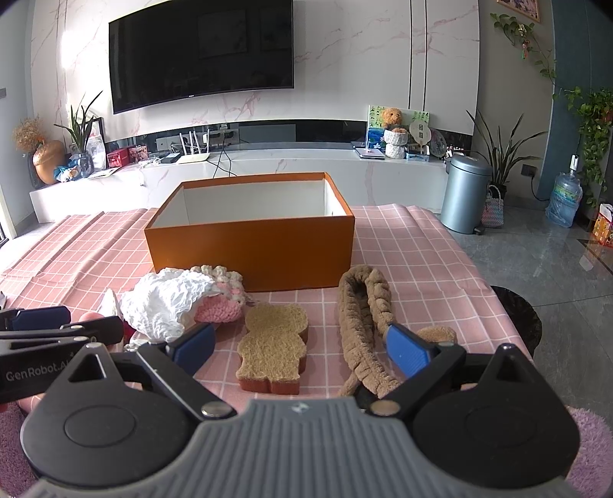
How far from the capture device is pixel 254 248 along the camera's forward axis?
38.7 centimetres

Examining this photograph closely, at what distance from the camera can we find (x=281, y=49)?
4.104ft

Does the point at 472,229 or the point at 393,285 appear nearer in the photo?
the point at 393,285

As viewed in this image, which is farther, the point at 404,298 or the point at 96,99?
the point at 96,99

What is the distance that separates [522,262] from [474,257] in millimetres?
319

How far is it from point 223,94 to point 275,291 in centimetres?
154.5

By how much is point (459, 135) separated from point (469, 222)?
25.08 inches

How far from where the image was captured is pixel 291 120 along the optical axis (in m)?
1.585

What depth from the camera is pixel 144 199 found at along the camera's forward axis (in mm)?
1597

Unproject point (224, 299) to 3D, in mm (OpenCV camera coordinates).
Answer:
(-96, 49, 337)

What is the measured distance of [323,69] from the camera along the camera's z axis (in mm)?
1394

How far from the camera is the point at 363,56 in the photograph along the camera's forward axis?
1.332 meters

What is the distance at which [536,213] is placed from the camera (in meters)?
1.715

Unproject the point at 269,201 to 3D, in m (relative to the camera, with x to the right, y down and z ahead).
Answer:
(-0.069, -0.114, 0.566)

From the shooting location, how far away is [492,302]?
1.300ft

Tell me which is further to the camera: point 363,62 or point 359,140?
point 359,140

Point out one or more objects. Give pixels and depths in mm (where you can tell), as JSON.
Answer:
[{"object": "long brown plush band", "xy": [363, 325]}, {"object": "bear-shaped sponge", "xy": [274, 348], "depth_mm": 301}, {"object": "orange box", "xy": [252, 253], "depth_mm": 391}, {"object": "table", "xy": [406, 245], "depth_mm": 542}]

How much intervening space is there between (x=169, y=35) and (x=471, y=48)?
1.832 meters
